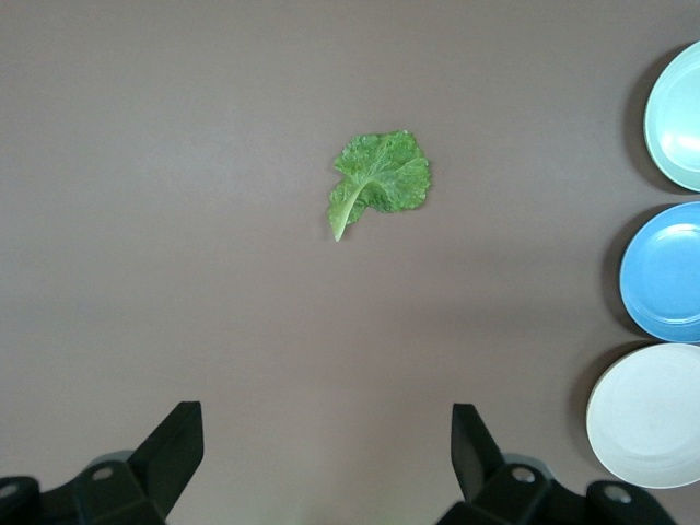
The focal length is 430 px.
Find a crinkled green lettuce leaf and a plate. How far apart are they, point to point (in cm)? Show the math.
Crinkled green lettuce leaf: pixel (383, 166), depth ≈ 57.7 cm
Plate: pixel (672, 115), depth ≈ 55.4 cm
Gap in the image plane ≈ 38.4 cm
Depth gap = 57.7 − 55.4 = 2.3 cm
Straight-line distance = √(gap in the image plane² + depth gap²) = √(38.4² + 2.3²) = 38.5 cm
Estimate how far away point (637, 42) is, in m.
0.554
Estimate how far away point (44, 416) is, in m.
0.666
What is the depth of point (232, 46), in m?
0.572
